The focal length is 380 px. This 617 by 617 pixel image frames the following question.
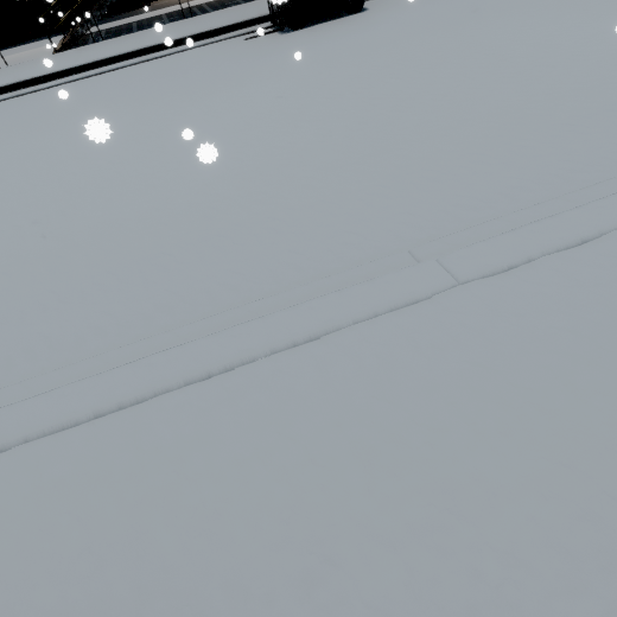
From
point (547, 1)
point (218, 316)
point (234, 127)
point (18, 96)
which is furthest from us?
point (18, 96)

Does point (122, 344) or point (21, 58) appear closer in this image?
point (122, 344)

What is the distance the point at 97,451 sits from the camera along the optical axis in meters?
2.39

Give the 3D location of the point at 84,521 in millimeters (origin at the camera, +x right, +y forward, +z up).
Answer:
(-1271, 2136, -1197)

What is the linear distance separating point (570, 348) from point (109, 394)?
306 centimetres

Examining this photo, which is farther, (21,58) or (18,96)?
(21,58)

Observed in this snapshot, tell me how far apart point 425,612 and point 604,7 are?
1074 cm

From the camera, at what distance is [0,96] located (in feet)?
31.4

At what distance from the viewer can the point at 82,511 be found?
2167 millimetres

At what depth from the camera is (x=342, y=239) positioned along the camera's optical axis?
3.91 m

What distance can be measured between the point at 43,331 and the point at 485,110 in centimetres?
615

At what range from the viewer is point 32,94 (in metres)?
9.53

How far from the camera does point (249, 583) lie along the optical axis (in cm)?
189

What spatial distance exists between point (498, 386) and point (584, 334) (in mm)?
708

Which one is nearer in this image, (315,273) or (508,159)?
(315,273)

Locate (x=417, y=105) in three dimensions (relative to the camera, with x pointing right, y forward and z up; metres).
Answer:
(1.65, 5.80, 3.15)

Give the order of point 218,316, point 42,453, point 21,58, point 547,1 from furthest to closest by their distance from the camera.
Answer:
point 21,58 > point 547,1 > point 218,316 > point 42,453

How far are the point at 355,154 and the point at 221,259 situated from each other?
245 cm

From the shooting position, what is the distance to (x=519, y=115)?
514 centimetres

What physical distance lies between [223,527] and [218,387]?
2.77ft

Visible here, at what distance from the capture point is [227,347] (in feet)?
9.07

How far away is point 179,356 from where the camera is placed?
9.07ft

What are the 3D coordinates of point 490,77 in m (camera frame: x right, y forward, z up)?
(2.90, 6.10, 3.72)
